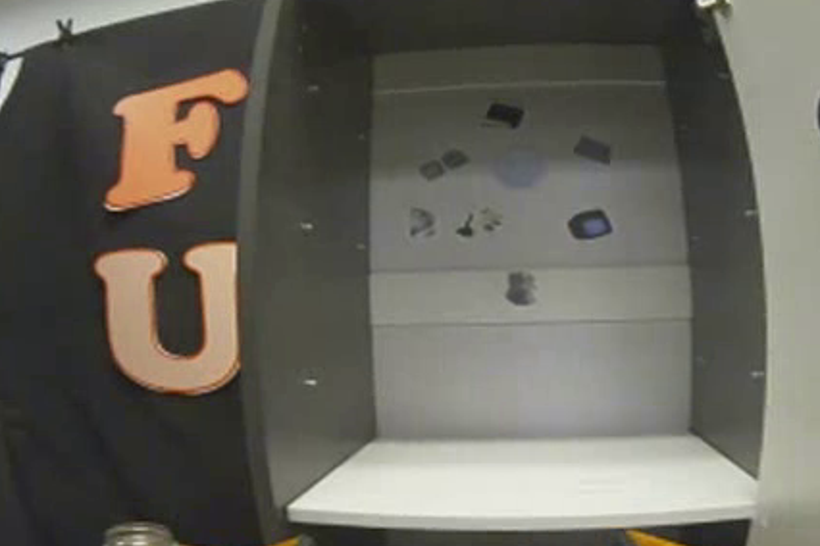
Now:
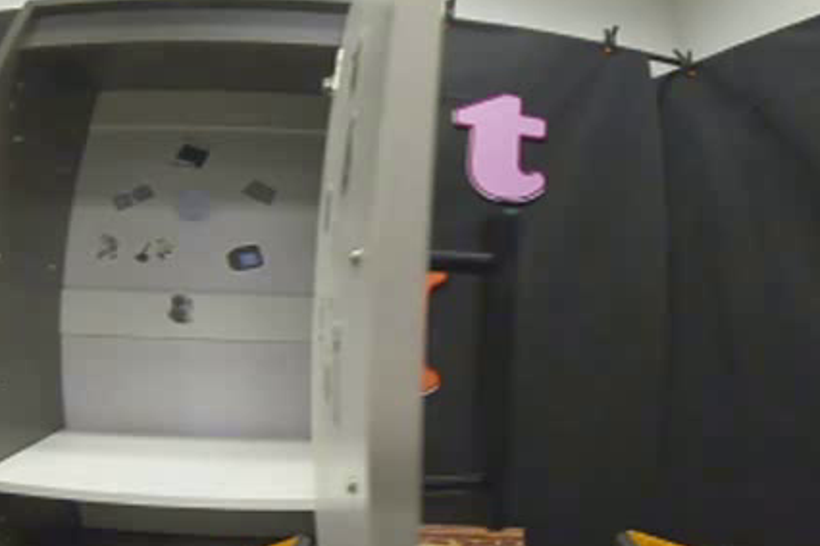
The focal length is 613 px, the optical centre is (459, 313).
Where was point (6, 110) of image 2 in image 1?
[295, 55]
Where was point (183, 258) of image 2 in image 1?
[516, 229]
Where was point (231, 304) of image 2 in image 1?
[580, 279]
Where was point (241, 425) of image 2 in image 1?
[600, 422]
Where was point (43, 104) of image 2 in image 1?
[327, 58]
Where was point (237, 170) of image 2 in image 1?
[561, 127]
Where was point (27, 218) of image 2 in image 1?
[330, 190]
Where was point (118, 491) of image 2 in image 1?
[496, 512]
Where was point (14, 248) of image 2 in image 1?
[326, 220]
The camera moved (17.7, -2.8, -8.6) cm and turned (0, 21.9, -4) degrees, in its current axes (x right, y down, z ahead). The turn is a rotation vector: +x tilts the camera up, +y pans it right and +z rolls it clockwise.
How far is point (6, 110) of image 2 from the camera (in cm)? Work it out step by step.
In image 1: (295, 55)
Lens distortion: too large to triangulate
Estimated depth ≈ 46.4 cm
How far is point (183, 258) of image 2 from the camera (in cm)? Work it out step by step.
In image 1: (516, 229)
Lens distortion: too large to triangulate
Estimated depth ≈ 75.4 cm
